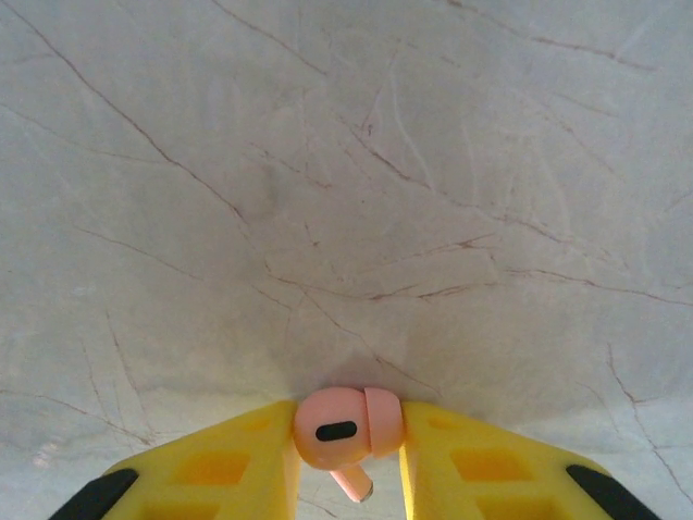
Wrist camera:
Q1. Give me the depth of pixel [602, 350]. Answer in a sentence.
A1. Its depth is about 8.0 centimetres.

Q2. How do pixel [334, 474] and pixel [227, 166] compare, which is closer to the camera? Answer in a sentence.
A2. That's pixel [227, 166].

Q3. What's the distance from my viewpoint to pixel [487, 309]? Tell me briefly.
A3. About 7.7 centimetres from the camera.

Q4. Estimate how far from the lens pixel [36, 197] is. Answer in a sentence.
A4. It's about 7.5 centimetres away.

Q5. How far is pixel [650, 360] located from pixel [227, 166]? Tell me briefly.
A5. 8.4 centimetres or so.

